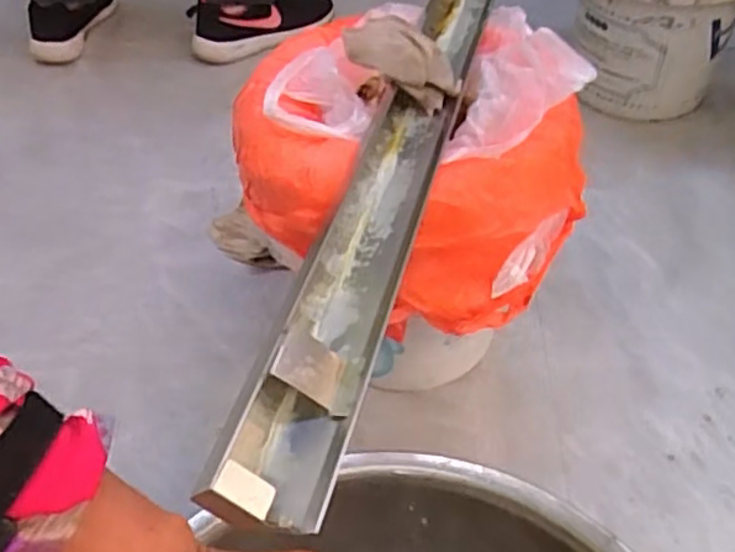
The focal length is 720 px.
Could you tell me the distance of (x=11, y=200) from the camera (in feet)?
2.933

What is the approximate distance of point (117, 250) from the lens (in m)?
0.812

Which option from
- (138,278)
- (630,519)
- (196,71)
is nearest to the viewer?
(630,519)

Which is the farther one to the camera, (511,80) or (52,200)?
(52,200)

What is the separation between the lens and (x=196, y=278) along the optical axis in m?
0.775

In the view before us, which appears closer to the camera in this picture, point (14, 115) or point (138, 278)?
point (138, 278)

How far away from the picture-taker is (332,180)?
464mm

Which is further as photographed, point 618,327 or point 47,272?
point 47,272

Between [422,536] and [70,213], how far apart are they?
0.600m

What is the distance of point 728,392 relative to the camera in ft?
2.162

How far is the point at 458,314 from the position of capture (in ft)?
1.644

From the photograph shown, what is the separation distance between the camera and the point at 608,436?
25.00 inches

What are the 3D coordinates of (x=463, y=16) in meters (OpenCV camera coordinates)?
(0.083, -0.226, 0.626)

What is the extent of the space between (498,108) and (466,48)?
0.099 metres

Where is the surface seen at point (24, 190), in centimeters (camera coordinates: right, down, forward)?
(-44.0, -10.9, 90.7)

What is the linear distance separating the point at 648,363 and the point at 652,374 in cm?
1.3

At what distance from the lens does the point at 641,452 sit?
2.052ft

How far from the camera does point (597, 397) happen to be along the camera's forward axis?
66.3 cm

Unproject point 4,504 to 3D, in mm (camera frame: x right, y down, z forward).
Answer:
(-138, 86, 270)

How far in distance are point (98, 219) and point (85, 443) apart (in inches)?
23.63

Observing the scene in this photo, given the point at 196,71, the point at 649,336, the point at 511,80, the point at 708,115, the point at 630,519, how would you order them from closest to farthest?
the point at 511,80, the point at 630,519, the point at 649,336, the point at 708,115, the point at 196,71

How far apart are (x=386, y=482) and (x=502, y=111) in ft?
0.888

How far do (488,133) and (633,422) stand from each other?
309mm
